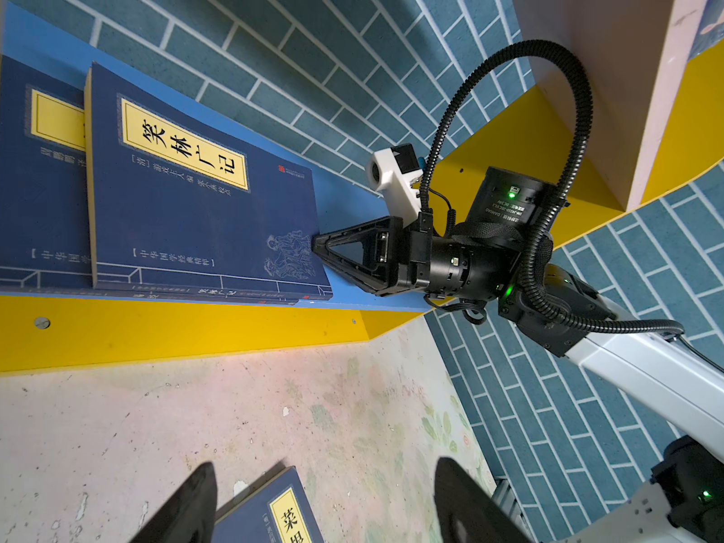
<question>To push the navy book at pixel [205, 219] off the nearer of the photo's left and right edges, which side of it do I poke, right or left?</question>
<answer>Right.</answer>
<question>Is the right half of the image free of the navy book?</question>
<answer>Yes.</answer>
